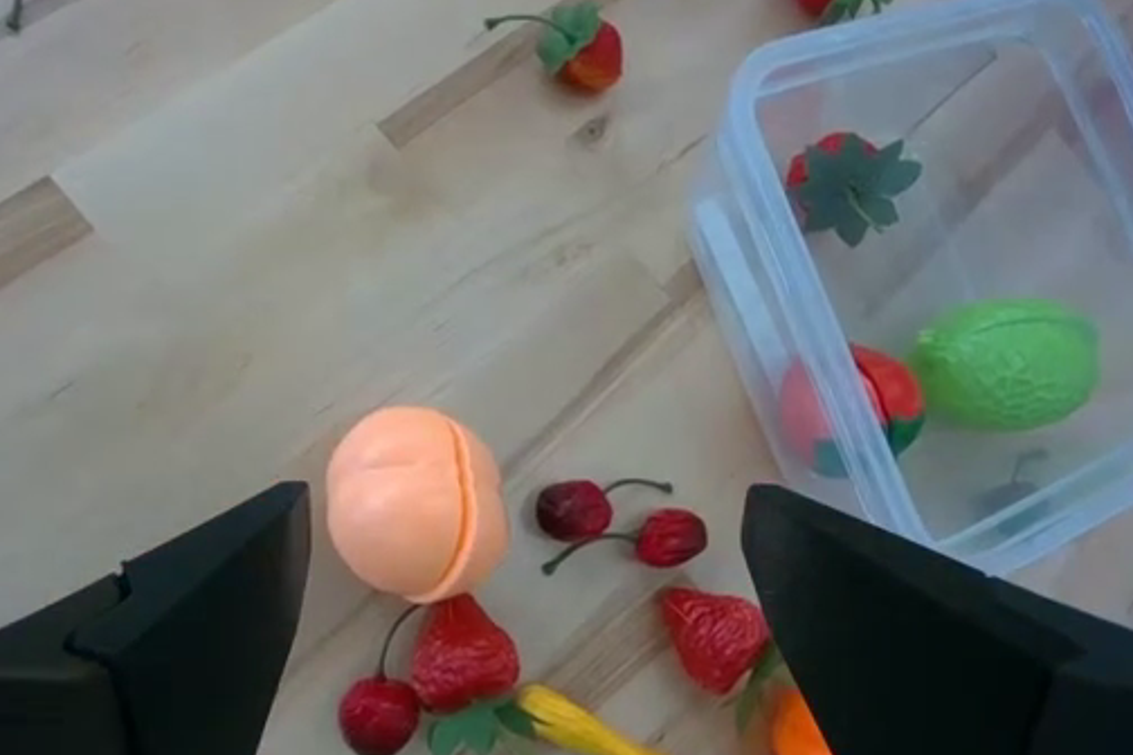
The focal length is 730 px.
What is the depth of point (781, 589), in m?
0.096
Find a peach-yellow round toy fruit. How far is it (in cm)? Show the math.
Position in the image: (417, 502)
Opposite edges: (411, 406), (422, 604)
Size in pixels = √((422 − 411)² + (604 − 406)²) = 198 px
Actual size ≈ 5.4 cm
Depth = focal length × actual size / size in pixels = 730 × 5.4 / 198 = 19.9 cm
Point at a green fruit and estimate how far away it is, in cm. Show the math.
Position in the image: (1005, 356)
Opposite edges: (1003, 302), (1003, 430)
Size in pixels = 430 − 302 = 128 px
Actual size ≈ 4.6 cm
Depth = focal length × actual size / size in pixels = 730 × 4.6 / 128 = 26.2 cm
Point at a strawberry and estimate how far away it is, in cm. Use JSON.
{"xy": [715, 623], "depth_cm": 23.0}
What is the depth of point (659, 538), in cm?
23.9
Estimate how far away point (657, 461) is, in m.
0.258
